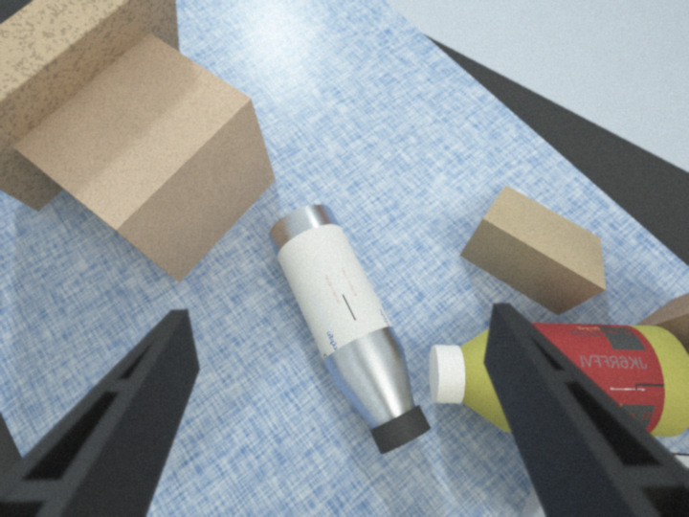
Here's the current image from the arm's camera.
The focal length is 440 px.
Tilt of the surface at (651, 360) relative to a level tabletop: 11 degrees
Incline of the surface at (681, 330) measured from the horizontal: 90 degrees
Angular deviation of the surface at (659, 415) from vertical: 47 degrees
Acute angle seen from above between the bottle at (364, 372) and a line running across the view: 65 degrees
